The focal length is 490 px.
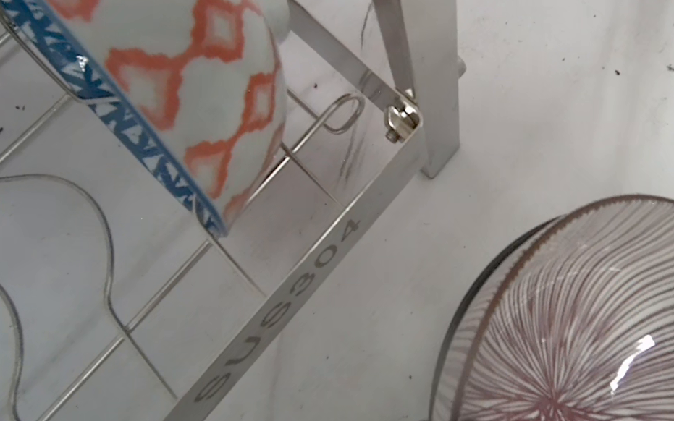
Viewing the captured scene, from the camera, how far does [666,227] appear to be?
0.124 m

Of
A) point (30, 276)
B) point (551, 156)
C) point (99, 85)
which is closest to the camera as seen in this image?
point (99, 85)

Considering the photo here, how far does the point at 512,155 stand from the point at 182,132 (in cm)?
14.0

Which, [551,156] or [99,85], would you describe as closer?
[99,85]

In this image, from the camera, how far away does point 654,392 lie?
0.131 m

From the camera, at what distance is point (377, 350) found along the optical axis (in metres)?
0.201

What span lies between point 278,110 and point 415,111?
4.0cm

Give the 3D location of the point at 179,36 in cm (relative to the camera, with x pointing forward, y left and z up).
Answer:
(11.4, 3.3, 3.6)

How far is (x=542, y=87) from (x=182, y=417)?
0.179 m

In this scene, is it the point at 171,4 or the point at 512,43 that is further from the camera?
the point at 512,43

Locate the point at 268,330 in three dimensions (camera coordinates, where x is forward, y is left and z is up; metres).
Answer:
(0.161, 0.019, -0.034)

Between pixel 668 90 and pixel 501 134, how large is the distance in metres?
0.080

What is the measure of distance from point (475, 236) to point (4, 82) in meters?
0.231

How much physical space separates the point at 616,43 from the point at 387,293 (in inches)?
5.93

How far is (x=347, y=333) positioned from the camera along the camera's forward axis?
0.206 metres

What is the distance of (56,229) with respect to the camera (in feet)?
0.801

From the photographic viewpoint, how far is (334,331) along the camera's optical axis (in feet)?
0.679

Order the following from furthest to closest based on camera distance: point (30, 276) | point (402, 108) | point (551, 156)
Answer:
point (30, 276)
point (551, 156)
point (402, 108)

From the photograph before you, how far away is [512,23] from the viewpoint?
21.6 cm

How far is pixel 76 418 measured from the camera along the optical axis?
224mm

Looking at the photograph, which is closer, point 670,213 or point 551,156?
point 670,213

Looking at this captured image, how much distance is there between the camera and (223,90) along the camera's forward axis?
123mm

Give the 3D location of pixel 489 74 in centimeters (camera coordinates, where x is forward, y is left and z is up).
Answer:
(21.3, -7.1, 5.9)
